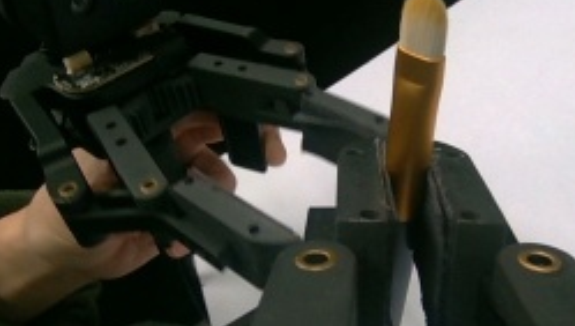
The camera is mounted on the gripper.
1. Find the distance between the surface at (98, 54) and the camera.
about 192 millimetres
2. Which one is more distant from the lens: the surface at (506, 123) or the surface at (463, 232)?
the surface at (506, 123)
3. what is distance of the surface at (529, 58) to the camera
about 366 millimetres
4. Do you think the surface at (497, 65) or the surface at (227, 128) is closer to the camera?
the surface at (227, 128)
5. What's the range from the camera to the surface at (476, 276)?
about 74 millimetres
6. Give an estimate of the distance between the surface at (497, 65) and the surface at (227, 128).
about 265 millimetres
